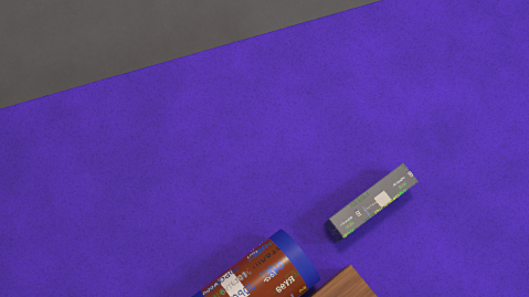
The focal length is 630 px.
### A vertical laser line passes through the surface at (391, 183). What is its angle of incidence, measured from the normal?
About 0°.

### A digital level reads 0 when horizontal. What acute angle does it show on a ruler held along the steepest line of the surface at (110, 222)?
About 0°.

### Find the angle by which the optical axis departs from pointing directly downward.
About 15°.

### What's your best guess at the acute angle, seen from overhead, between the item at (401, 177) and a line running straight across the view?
About 37°.

